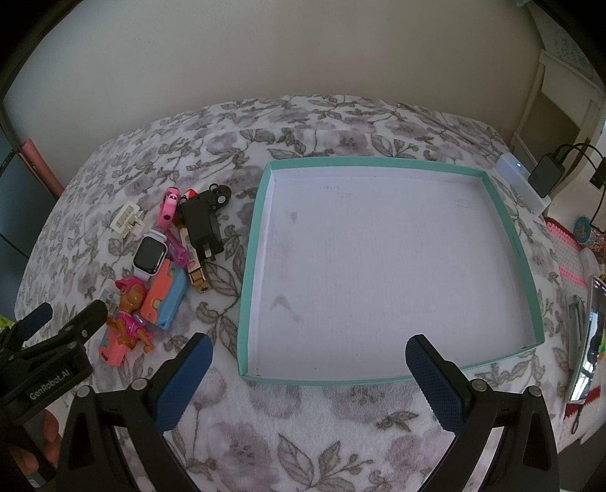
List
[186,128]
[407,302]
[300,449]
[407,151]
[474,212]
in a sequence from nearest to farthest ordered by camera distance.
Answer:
1. [300,449]
2. [407,302]
3. [474,212]
4. [407,151]
5. [186,128]

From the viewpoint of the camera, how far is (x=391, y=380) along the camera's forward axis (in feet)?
0.51

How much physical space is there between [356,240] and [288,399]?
162mm

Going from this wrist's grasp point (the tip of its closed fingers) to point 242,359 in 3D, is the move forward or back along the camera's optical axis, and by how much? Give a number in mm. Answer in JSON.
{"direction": "forward", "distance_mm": 40}

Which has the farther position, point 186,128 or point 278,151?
point 186,128

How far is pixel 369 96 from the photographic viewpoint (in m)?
0.41

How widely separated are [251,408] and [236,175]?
28.3 centimetres

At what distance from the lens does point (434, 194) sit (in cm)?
24.8

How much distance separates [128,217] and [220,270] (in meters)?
0.19

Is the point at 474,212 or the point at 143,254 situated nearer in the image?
the point at 143,254

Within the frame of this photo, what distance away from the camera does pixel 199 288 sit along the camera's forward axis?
0.21 metres

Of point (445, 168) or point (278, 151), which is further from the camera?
point (278, 151)

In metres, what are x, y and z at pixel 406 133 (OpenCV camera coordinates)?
(0.165, -0.221, 0.314)

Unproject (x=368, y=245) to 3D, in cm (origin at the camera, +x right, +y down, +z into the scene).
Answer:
(6.1, -2.1, 22.5)

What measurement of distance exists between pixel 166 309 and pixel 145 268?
5.2 centimetres

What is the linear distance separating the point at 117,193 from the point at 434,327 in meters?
0.53

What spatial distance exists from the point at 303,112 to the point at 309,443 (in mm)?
477

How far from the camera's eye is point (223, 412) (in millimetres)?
169

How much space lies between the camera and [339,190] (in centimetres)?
26.0

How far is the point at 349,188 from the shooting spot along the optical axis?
0.26 metres

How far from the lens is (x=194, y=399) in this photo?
0.573 feet

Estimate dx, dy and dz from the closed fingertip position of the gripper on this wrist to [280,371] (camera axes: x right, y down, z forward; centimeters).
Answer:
(-2.3, 5.3, 5.4)

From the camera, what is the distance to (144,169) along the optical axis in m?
0.35

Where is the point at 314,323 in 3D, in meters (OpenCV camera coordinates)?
(0.006, 0.049, 0.198)

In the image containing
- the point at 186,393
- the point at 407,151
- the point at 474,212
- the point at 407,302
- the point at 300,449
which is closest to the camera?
the point at 186,393

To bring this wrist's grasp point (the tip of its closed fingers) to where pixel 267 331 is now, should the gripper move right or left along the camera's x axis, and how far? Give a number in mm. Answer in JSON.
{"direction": "left", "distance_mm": 36}

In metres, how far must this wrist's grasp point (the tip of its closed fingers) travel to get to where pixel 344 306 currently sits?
0.08
